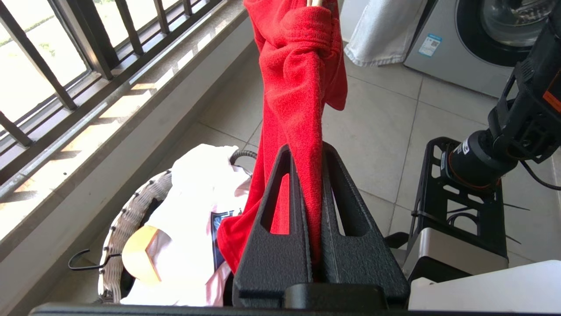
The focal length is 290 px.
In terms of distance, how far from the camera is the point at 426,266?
17.78 inches

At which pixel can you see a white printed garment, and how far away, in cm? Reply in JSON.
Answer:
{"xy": [197, 198], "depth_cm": 60.9}

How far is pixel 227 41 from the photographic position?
46.11 inches

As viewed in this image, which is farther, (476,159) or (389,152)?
(389,152)

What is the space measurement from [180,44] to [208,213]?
2.281ft

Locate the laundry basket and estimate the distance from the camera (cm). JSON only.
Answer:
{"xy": [118, 219], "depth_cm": 58.1}

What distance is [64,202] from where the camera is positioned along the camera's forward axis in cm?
71.1

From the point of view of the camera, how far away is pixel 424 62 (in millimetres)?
1421

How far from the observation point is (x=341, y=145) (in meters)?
1.187

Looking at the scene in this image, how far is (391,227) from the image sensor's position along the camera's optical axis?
99.9 cm

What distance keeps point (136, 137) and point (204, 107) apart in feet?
1.278

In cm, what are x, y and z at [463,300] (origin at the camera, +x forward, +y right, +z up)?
(32.3, 21.0, -15.9)

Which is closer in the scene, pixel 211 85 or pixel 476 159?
pixel 476 159

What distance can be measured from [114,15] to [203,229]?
68.6 centimetres

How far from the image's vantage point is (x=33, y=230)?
65.4 cm

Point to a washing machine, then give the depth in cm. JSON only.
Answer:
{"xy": [482, 40], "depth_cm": 121.1}

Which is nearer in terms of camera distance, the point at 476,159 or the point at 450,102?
the point at 476,159

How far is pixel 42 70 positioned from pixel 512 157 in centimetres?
93.1

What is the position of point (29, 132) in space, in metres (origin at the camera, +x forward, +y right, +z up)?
(0.678, -0.603, 0.070)

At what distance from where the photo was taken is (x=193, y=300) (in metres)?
0.511
